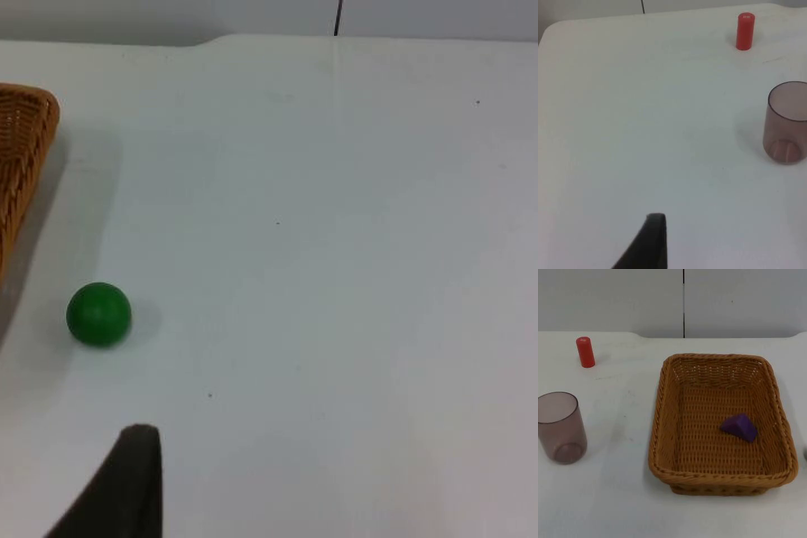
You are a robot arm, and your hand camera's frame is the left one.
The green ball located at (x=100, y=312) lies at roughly 444 millimeters from the camera.
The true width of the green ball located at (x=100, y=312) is 43 millimeters.
